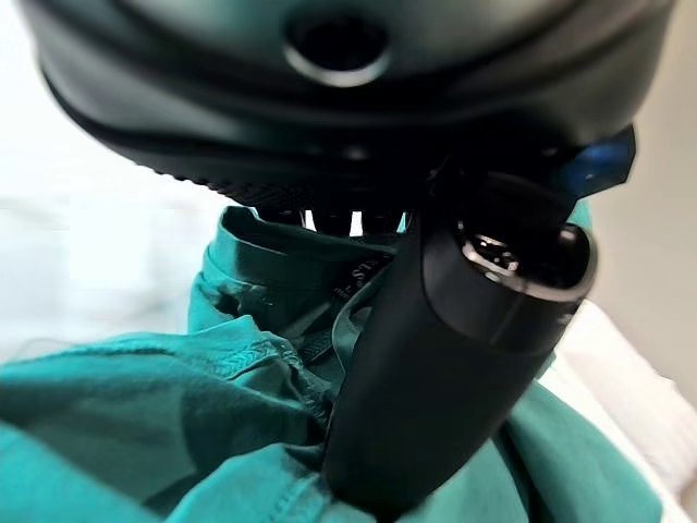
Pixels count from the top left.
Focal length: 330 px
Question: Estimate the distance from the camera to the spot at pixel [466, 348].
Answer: roughly 5.9 centimeters

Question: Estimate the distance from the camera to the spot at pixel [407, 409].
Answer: roughly 6.8 centimeters

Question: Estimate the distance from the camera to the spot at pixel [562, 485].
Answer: roughly 11.8 centimeters

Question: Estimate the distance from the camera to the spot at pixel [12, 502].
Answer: roughly 8.2 centimeters

